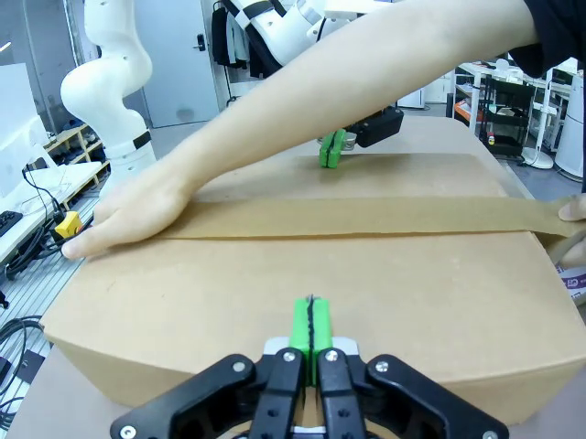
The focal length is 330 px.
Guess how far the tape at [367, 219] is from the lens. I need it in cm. 24.1 centimetres
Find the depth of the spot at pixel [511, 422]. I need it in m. 0.172 metres
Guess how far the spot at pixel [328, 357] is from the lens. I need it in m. 0.106 metres
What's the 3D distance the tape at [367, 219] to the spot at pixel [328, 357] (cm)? 15.0 centimetres
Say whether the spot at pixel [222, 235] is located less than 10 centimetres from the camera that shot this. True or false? false
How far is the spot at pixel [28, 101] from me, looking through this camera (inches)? 35.7 inches
